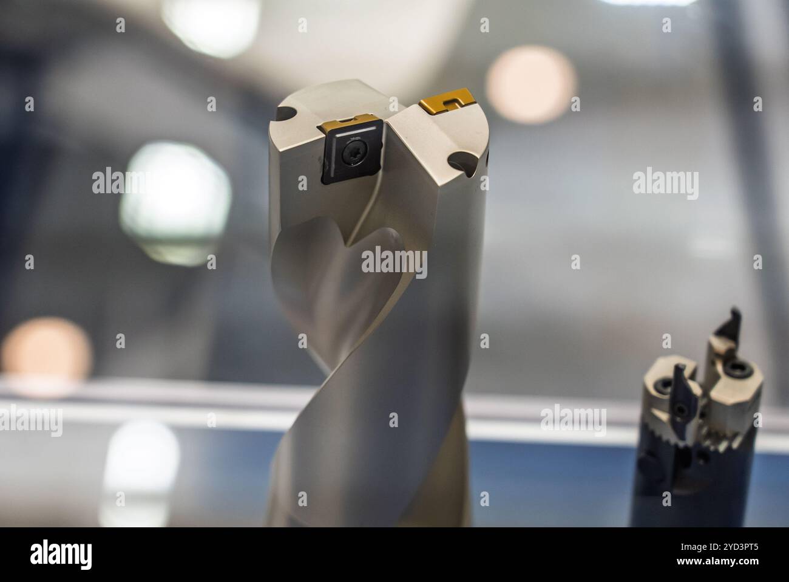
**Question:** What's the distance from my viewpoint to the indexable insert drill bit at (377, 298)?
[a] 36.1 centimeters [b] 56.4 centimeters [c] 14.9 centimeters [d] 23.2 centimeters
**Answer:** a

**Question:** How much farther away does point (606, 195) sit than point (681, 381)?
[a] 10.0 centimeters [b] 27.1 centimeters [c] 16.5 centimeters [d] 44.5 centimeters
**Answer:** a

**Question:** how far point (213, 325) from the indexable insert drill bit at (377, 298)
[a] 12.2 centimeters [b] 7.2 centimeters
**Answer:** a

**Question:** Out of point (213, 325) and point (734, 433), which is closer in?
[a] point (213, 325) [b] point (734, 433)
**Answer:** b

